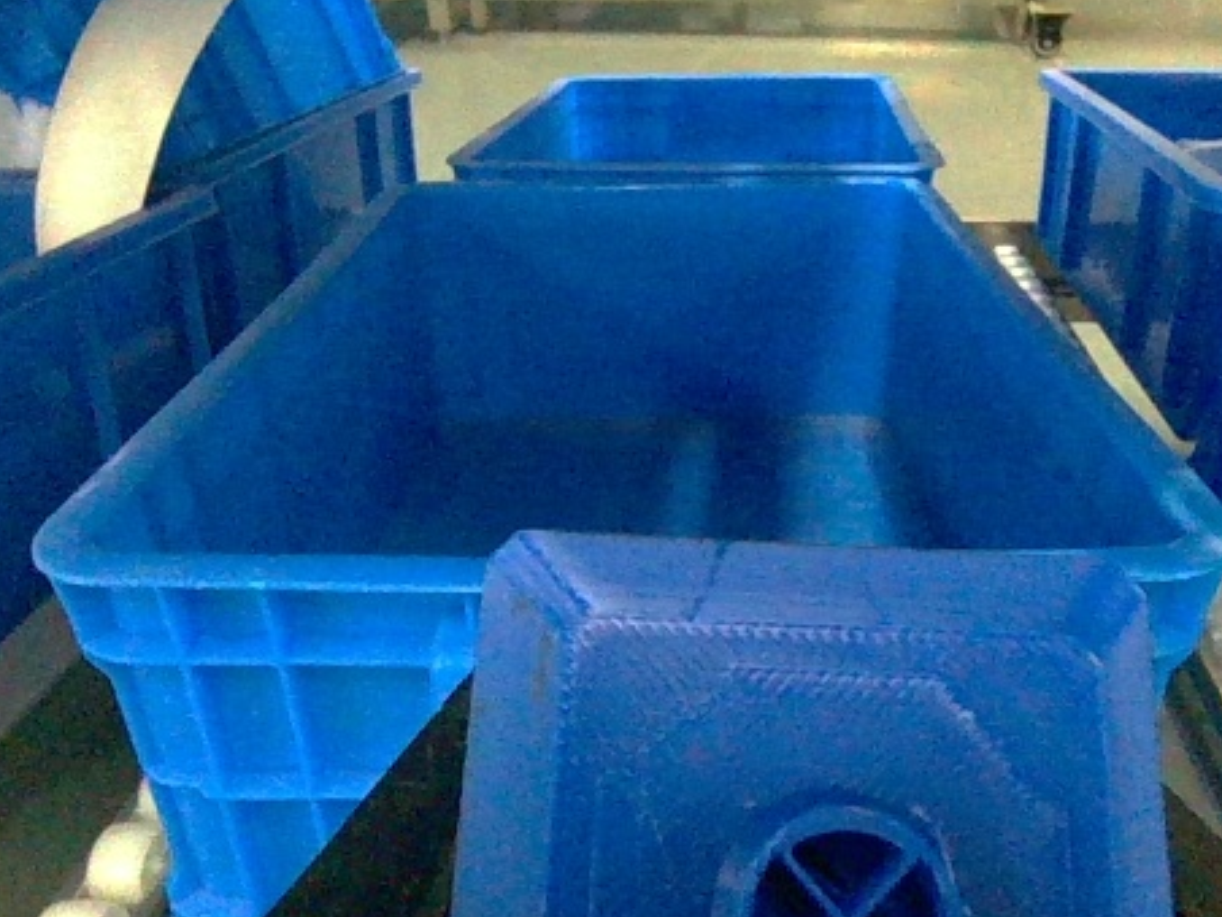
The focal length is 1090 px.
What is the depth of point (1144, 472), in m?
0.32
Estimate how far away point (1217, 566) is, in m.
0.28
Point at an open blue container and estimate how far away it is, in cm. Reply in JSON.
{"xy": [252, 574], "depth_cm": 26.9}
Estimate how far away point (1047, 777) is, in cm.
6.1
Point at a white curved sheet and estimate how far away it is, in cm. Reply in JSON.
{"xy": [117, 98], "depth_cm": 62.2}
